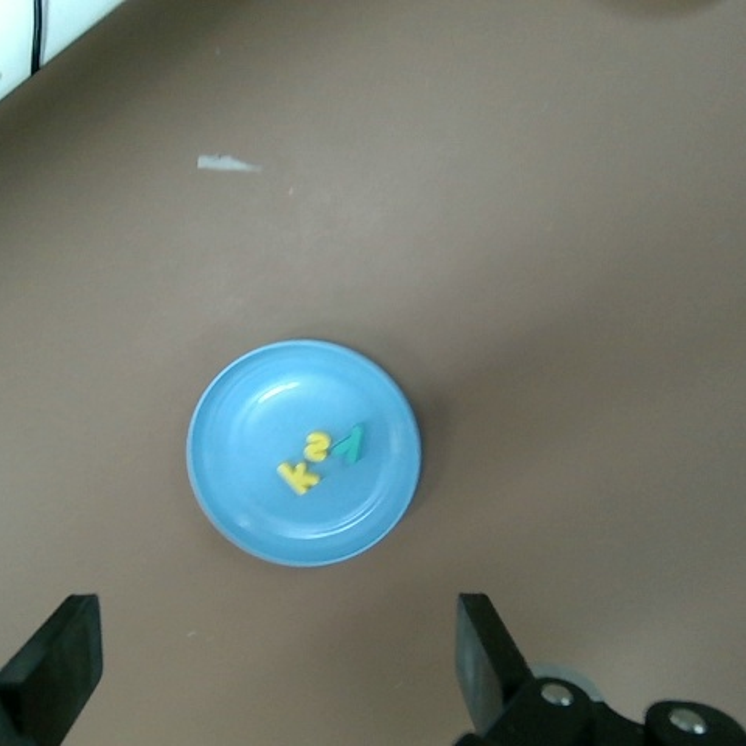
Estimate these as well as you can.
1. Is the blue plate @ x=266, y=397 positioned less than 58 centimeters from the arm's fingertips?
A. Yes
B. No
A.
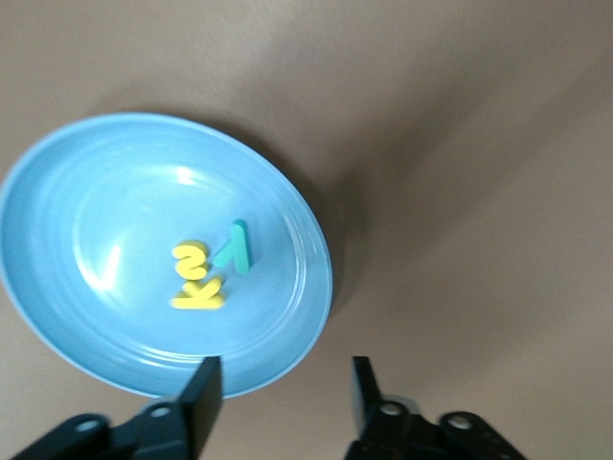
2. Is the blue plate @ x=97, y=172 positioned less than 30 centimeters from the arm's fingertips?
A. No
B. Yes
B.
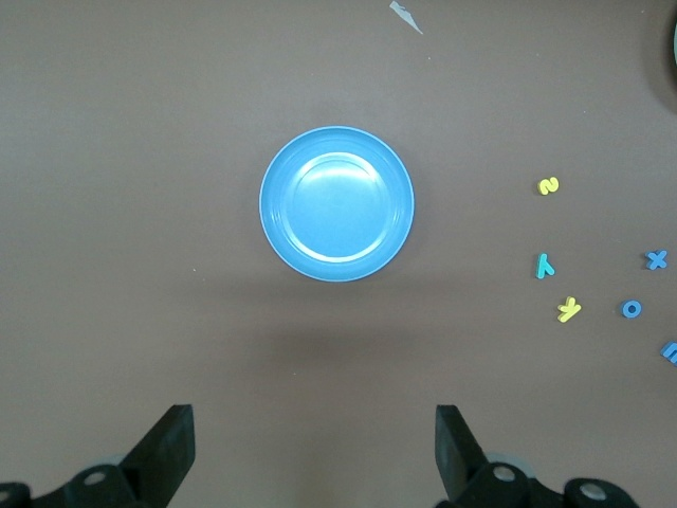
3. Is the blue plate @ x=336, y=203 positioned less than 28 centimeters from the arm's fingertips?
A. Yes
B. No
B.
